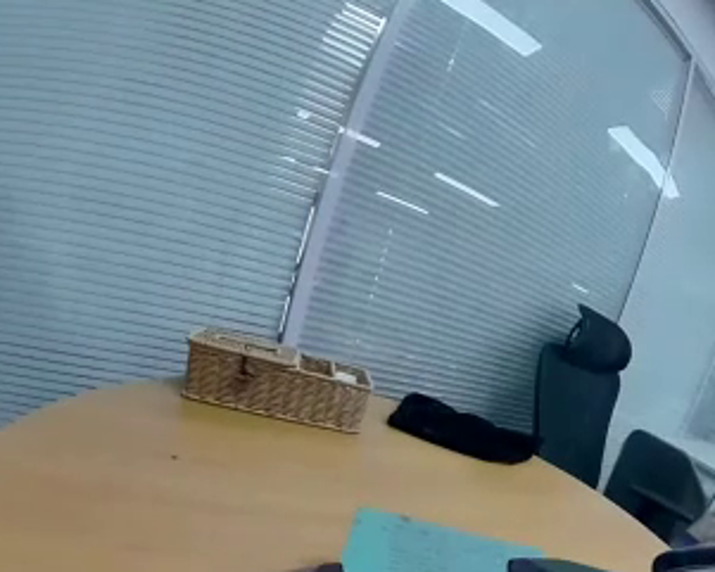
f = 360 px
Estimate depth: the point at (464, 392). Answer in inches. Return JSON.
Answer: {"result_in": 36.6}
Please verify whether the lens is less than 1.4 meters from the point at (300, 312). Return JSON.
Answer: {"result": true}
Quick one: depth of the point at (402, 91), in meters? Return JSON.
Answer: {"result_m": 0.802}
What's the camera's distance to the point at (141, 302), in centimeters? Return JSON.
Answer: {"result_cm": 69.2}
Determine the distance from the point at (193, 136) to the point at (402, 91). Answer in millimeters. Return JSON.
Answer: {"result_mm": 440}
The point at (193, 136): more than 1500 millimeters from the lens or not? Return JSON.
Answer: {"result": false}
